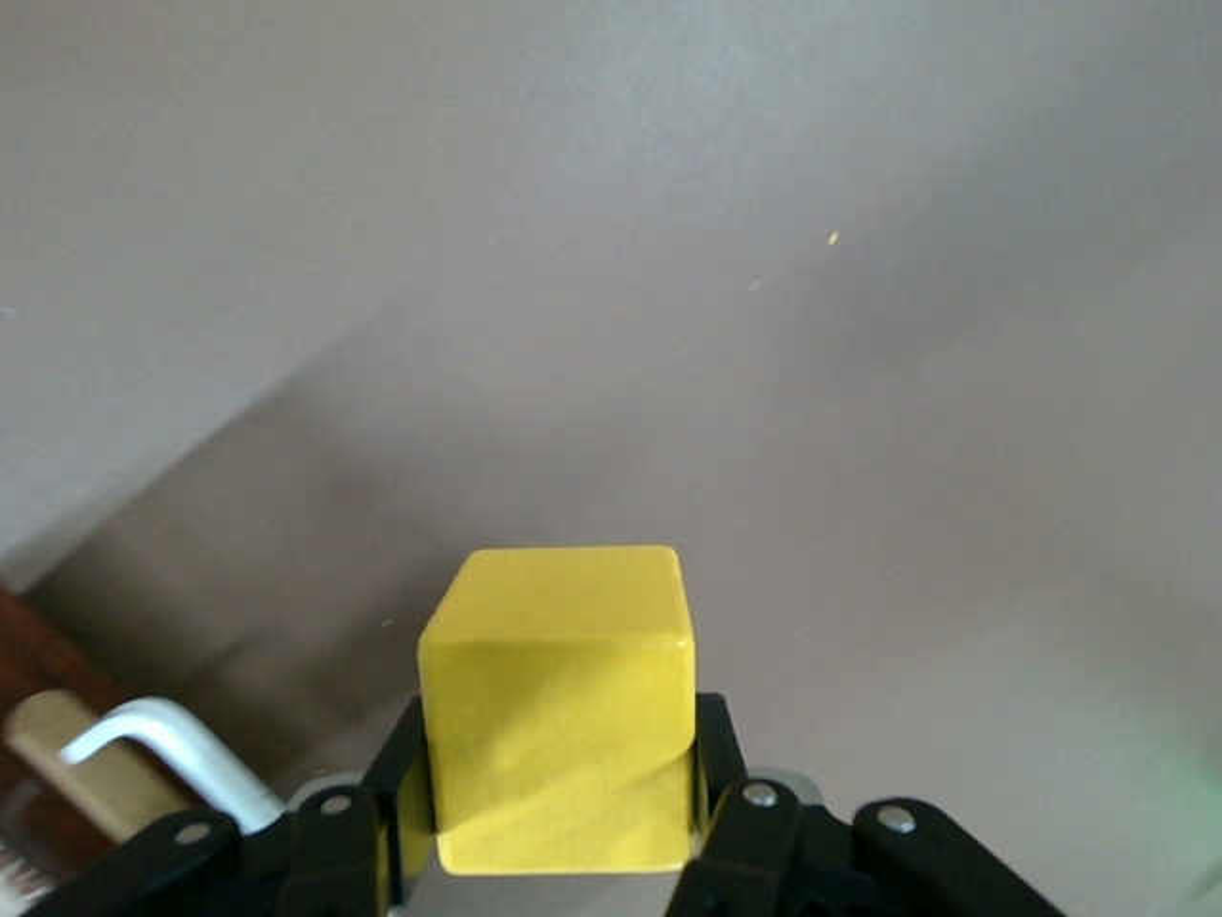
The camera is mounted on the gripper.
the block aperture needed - 2 in.
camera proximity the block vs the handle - The block.
